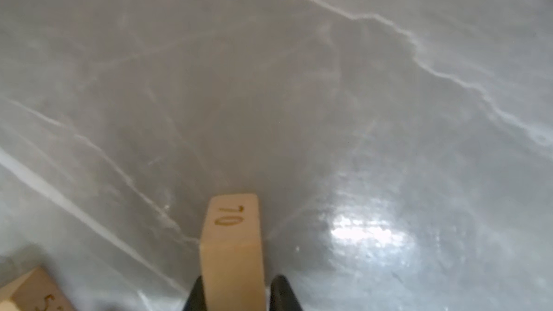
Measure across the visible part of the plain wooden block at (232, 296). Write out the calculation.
Physical size ≈ 1.5 cm
Endpoints: (205, 299), (264, 294)
Apparent size = sqrt((264 - 205)^2 + (299 - 294)^2) = 59 px
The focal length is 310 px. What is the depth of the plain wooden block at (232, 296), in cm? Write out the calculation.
Distance from the camera = focal length * physical size / apparent size = 310 * 1.5 / 59 = 7.9 cm
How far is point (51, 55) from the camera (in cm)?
8.9
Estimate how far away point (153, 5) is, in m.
0.085
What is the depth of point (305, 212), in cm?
9.7
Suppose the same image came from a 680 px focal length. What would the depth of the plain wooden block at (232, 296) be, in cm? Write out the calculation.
Distance from the camera = focal length * physical size / apparent size = 680 * 1.5 / 59 = 17.3 cm
